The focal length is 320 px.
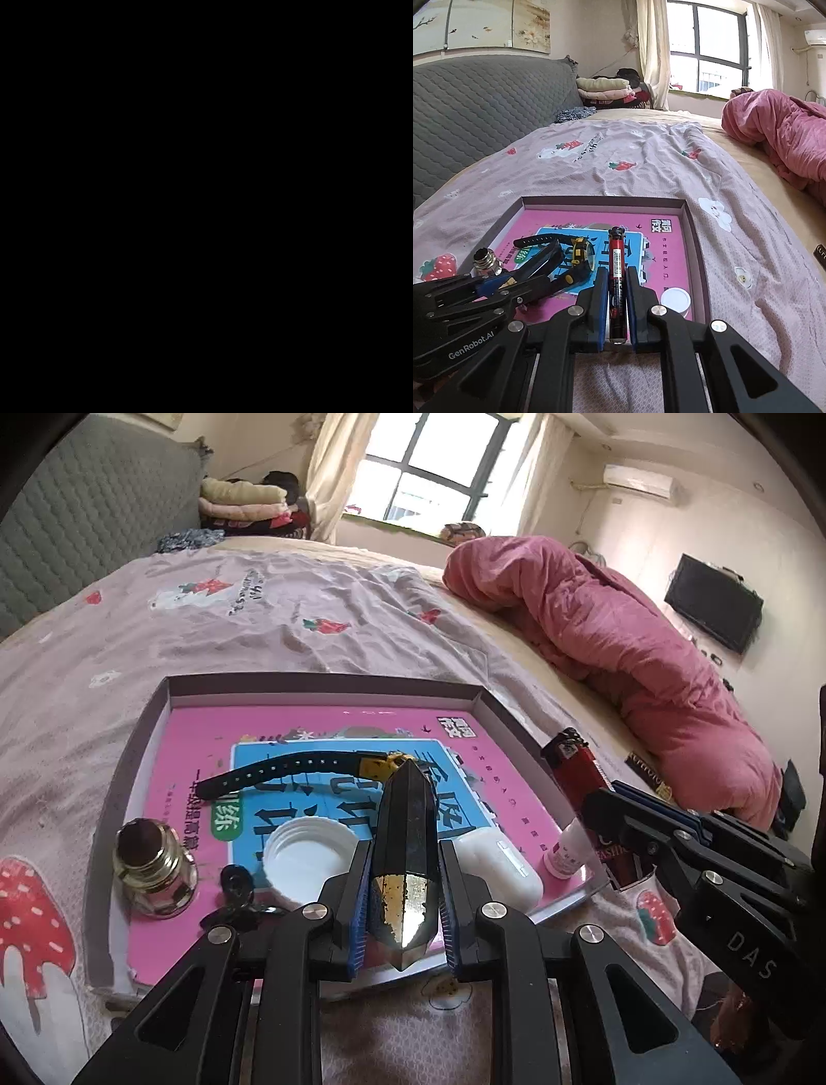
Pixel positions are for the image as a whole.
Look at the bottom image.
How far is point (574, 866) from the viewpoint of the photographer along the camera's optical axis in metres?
0.18

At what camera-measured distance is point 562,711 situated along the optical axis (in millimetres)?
465

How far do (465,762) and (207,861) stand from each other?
20.5 cm

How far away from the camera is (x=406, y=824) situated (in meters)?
0.12

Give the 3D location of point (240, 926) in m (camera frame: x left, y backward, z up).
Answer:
(0.075, -0.116, -0.071)

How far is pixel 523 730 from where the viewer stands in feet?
0.91

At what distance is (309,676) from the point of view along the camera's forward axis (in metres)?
0.25

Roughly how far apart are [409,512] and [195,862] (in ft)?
12.44

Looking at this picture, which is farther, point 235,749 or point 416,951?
point 235,749

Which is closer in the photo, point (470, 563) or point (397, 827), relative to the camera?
point (397, 827)

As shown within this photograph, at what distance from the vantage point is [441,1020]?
12.0 cm

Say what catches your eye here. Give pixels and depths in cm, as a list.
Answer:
- dark faceted crystal (406, 837): 11.0 cm
- tray (155, 723): 17.4 cm
- watch (310, 764): 18.8 cm
- white cap (305, 858): 14.5 cm

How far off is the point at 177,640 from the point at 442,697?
0.32 meters

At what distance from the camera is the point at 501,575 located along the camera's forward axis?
736 mm

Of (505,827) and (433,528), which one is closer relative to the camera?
(505,827)

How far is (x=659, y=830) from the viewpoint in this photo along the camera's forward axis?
3.63 inches

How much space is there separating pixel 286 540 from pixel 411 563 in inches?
25.28

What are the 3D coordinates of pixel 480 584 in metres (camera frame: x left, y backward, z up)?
(-0.220, -0.833, 0.555)
